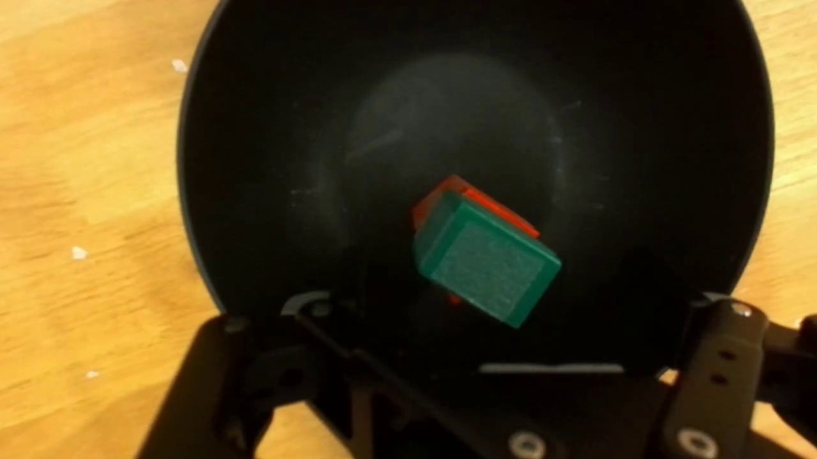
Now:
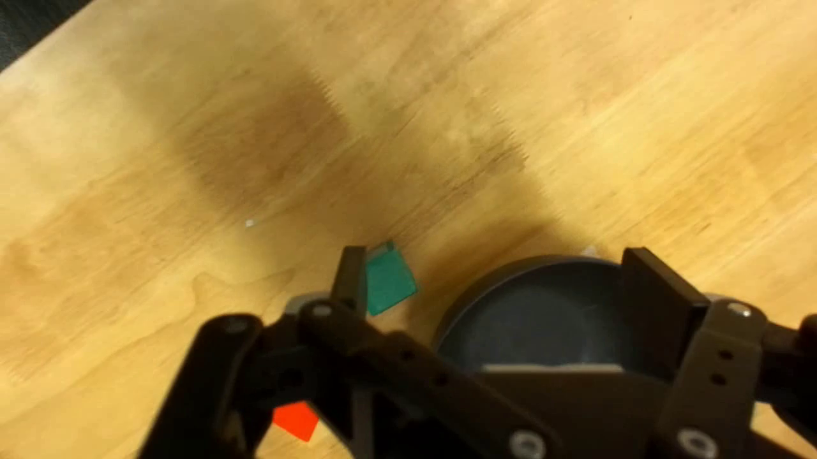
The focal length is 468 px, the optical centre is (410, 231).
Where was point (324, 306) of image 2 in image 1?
on the gripper
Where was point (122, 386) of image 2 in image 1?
out of view
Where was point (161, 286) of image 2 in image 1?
out of view
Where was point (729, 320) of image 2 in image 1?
on the gripper
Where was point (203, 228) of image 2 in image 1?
out of view
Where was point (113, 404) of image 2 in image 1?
out of view
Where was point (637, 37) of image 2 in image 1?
out of view
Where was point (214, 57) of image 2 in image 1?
out of view
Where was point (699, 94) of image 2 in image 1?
out of view
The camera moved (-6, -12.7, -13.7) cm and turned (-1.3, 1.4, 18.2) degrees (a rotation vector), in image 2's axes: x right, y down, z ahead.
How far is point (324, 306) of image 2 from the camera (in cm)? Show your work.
Same point in image 1: it moves with the camera, so can't triangulate
Estimated depth ≈ 11.5 cm
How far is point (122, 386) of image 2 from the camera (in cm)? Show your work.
Same point in image 1: out of view, so can't triangulate
Estimated depth ≈ 31.1 cm
